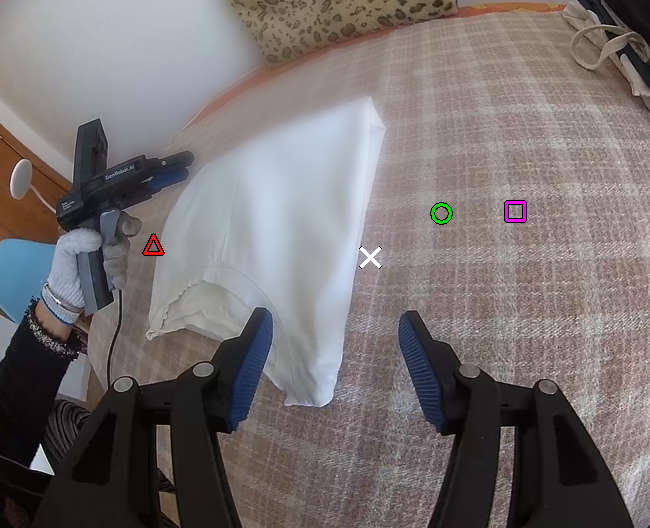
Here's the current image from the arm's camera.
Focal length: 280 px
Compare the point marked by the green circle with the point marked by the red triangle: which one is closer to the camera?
The point marked by the green circle.

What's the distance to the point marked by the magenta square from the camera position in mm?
Approximately 138 millimeters.

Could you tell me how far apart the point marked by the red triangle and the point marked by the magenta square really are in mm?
Approximately 452 millimeters.

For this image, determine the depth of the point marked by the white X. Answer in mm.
Approximately 173 millimeters.

